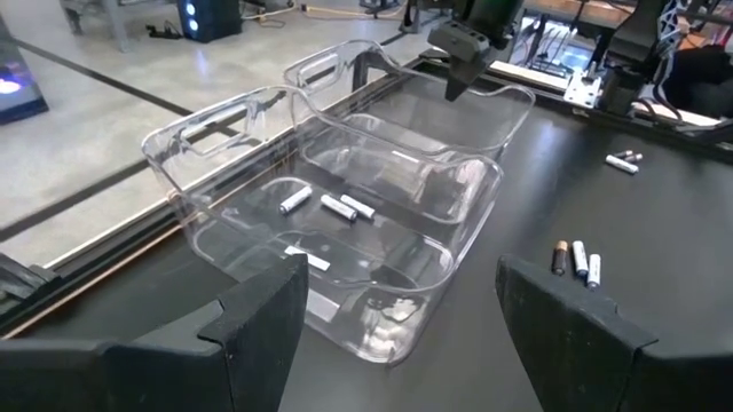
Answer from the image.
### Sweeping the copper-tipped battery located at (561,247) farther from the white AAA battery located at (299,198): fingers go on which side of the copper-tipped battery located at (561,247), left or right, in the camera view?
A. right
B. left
B

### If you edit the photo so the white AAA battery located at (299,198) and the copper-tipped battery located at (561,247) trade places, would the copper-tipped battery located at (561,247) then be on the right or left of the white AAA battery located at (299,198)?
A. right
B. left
B

